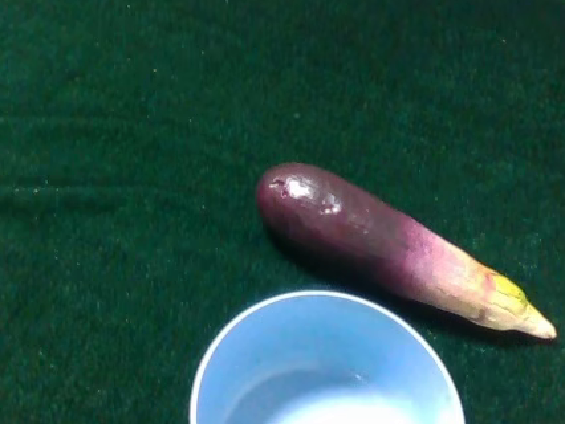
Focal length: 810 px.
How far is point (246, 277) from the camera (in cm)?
43.9
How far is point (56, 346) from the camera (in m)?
0.40
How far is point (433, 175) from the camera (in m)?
0.50
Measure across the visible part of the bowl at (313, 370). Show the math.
Physical span: about 10.7 cm
Edges: (198, 370), (446, 370)
Span in pixels = 446 - 198 = 248 px
